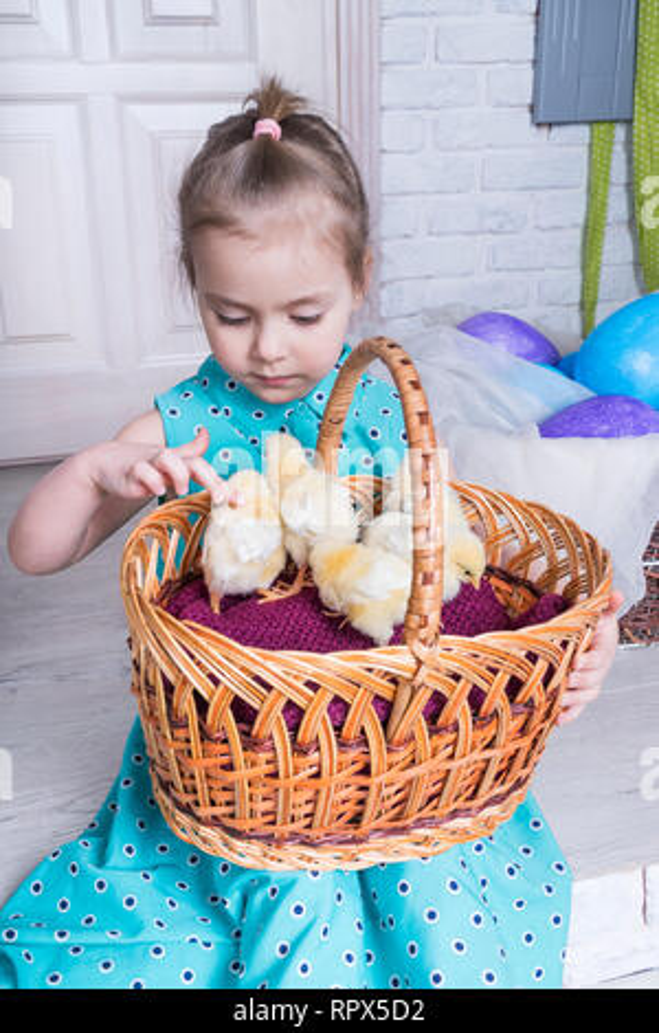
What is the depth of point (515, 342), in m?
1.601
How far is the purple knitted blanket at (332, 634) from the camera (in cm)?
71.7
